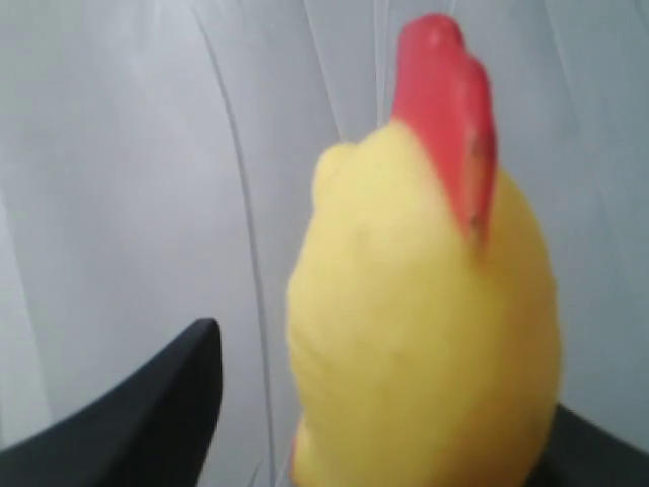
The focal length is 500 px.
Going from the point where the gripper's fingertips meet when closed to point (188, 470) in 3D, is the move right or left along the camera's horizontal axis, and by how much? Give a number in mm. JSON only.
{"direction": "left", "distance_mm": 27}

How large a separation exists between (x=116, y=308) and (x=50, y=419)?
0.071 m

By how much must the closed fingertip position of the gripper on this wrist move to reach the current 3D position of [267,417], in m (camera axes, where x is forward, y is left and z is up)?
(0.217, 0.039, -0.100)

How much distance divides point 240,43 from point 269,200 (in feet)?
0.413

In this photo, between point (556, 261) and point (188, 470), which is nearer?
point (188, 470)

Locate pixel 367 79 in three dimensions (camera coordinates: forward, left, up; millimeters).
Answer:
(425, -38, 120)

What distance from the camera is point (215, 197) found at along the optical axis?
35.7 cm

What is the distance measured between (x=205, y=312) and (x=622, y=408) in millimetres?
383

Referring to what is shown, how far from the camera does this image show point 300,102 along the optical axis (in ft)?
1.307

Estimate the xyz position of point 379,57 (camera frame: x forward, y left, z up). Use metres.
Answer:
(0.434, -0.049, 0.142)

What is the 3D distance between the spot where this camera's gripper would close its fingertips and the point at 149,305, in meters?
0.238

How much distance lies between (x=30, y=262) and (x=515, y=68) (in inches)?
17.48

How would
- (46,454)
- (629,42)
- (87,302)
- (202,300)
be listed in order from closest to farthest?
(46,454), (87,302), (202,300), (629,42)

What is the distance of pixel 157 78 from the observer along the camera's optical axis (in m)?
0.359

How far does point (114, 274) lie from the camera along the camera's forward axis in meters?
0.323

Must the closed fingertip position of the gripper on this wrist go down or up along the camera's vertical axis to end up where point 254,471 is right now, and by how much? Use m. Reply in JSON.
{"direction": "down", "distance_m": 0.131}

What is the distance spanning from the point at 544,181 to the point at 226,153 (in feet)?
0.985

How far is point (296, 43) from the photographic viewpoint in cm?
40.8

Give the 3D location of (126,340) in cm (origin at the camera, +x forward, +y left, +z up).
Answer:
(31.8, 12.4, -7.6)

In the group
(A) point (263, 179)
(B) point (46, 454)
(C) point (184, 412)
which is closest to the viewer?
(B) point (46, 454)

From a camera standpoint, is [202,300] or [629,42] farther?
[629,42]

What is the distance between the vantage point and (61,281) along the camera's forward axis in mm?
312

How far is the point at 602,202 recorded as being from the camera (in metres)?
0.497

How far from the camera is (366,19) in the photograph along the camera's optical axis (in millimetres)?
437

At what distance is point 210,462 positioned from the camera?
320 mm

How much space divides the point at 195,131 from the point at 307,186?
93mm
